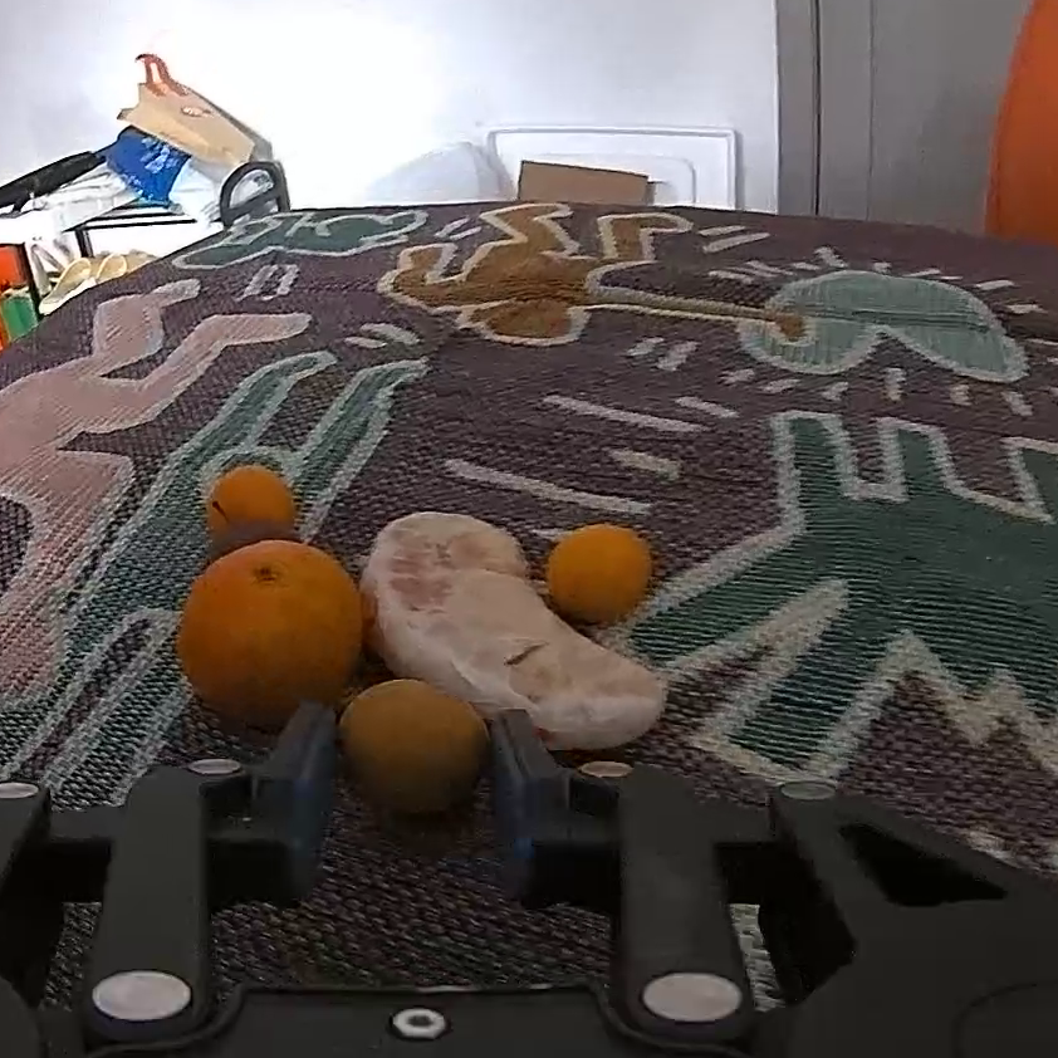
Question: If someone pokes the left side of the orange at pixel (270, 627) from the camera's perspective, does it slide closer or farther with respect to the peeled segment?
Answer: Closer.

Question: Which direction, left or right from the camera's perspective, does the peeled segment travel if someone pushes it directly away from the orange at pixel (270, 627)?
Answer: Right.

